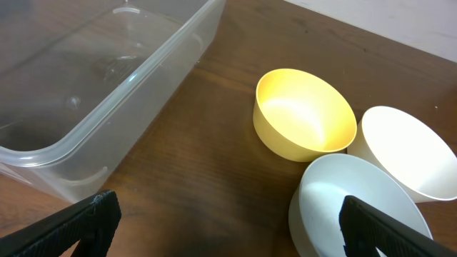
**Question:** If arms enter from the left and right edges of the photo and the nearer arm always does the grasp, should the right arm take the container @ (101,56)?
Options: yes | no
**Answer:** no

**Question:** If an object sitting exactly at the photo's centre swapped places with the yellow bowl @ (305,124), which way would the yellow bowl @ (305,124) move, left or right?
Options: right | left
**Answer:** left

